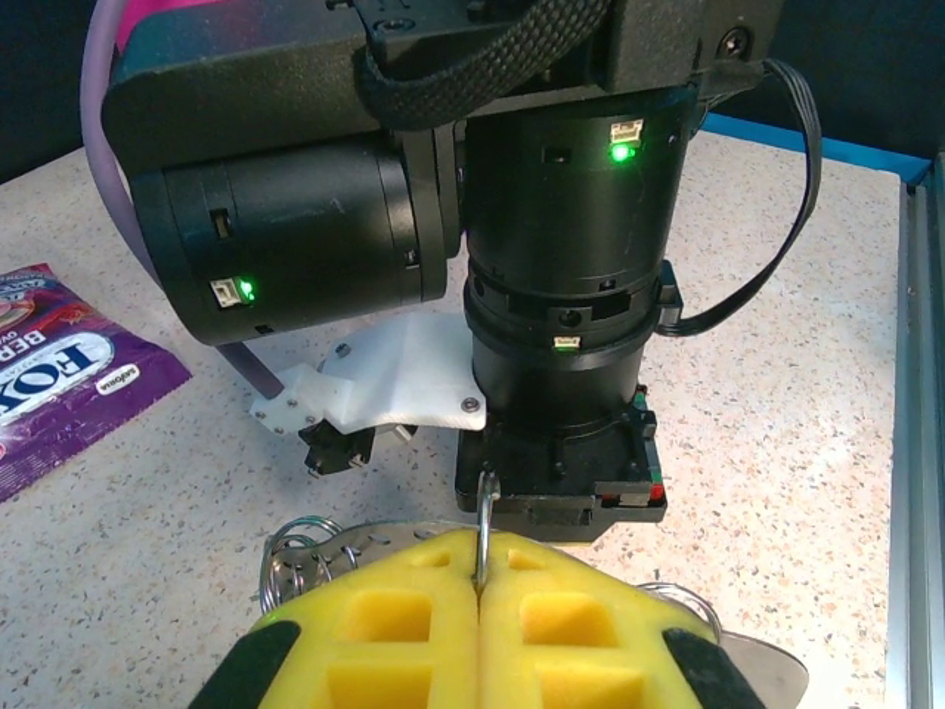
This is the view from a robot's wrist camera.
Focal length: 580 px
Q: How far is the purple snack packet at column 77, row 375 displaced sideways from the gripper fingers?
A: 22.5 cm left.
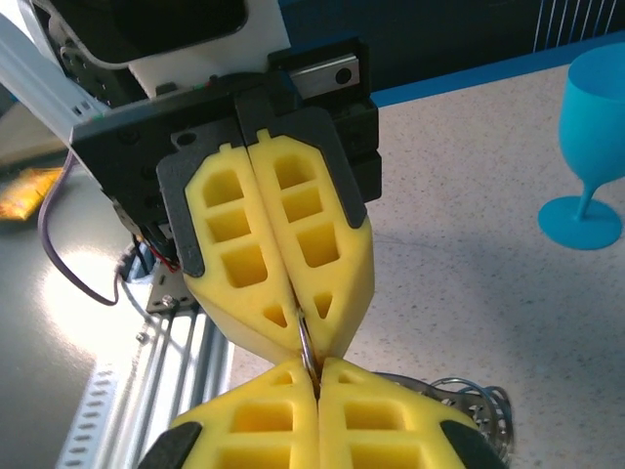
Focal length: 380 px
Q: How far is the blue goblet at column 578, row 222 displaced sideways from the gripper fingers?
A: 27.1 cm right.
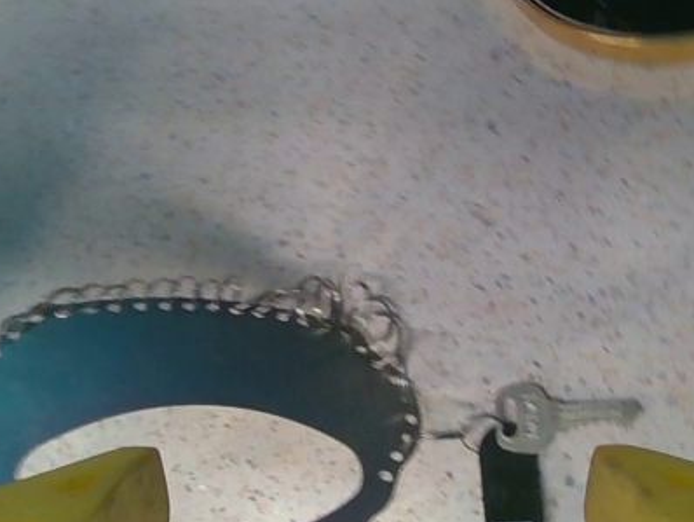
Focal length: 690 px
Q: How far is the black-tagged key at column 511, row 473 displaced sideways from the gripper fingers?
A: 5.4 cm right.
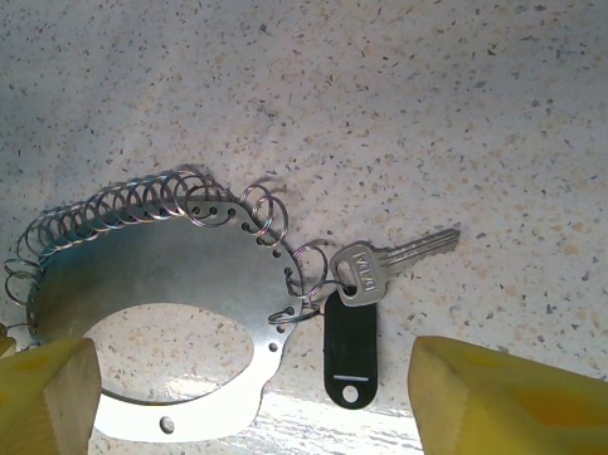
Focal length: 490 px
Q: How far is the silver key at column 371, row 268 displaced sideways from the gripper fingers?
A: 5.1 cm right.
